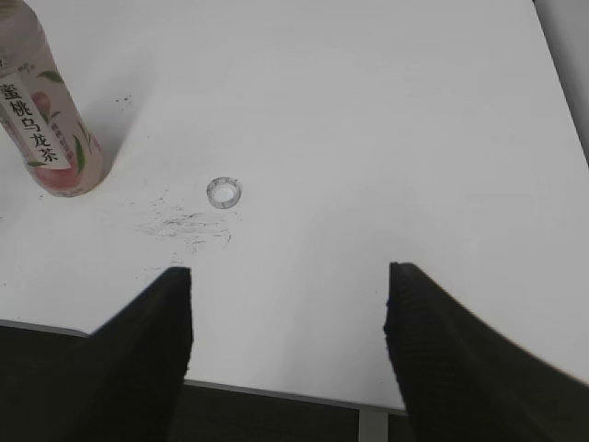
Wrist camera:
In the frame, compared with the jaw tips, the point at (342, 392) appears lower.
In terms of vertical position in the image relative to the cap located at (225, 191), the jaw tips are further down.
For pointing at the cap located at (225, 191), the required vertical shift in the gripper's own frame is down.
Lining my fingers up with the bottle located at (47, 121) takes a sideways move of 191 millimetres to the left.
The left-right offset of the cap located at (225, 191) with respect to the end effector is 60 millimetres to the left.
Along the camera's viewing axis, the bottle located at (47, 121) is 363 millimetres out.
